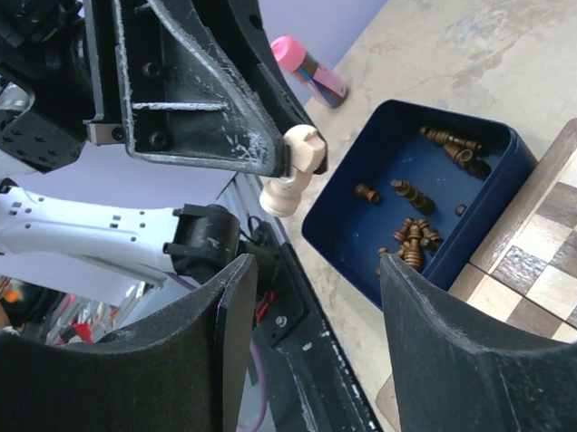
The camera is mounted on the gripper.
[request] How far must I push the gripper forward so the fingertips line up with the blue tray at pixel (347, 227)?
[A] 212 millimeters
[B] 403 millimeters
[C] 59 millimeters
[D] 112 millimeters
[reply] A
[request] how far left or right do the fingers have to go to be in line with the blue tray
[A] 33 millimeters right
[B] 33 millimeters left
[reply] A
